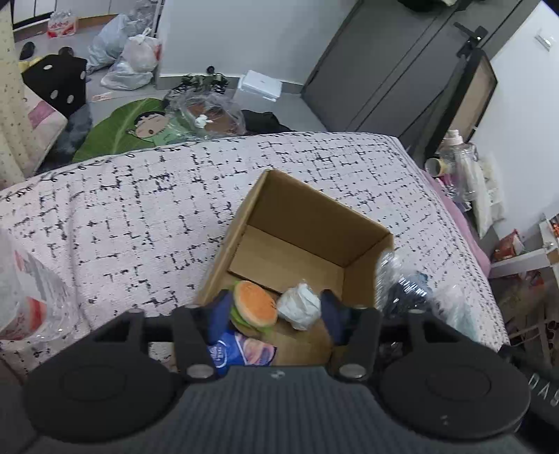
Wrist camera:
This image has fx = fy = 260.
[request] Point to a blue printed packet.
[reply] <241, 351>
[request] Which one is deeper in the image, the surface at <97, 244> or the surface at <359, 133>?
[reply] The surface at <359, 133>.
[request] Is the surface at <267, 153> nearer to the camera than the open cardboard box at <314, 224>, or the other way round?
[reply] The open cardboard box at <314, 224>.
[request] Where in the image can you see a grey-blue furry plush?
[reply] I can't tell, because I don't see any grey-blue furry plush.
